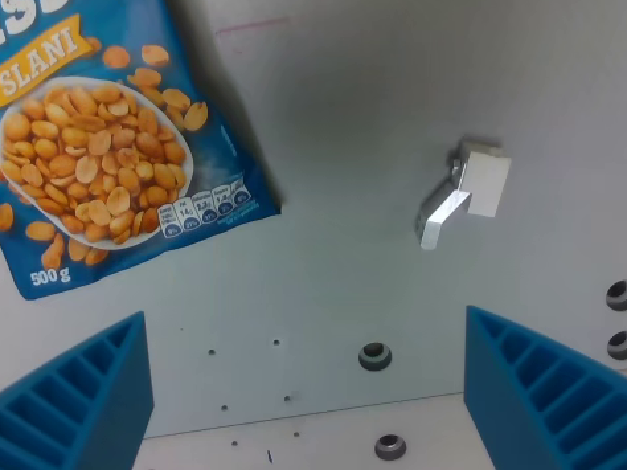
Operator: What is the distance between the camera and the grey table @ (375, 105)? I need it in mm. Answer in JSON.
Robot: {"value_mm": 380}
Operator: How far does point (552, 313) lie from the point of view of this shot? I need it in mm. Answer in JSON.
Robot: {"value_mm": 423}
Operator: Say the depth of point (65, 257). I need it in mm. Answer in JSON.
Robot: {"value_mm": 387}
Operator: Where along the depth axis is point (454, 293), counting from the camera? I need it in mm. Answer in JSON.
Robot: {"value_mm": 417}
Operator: Identify whichever of point (140, 17) and point (180, 352) lies farther from the camera. Answer in JSON.
Robot: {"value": "point (180, 352)"}
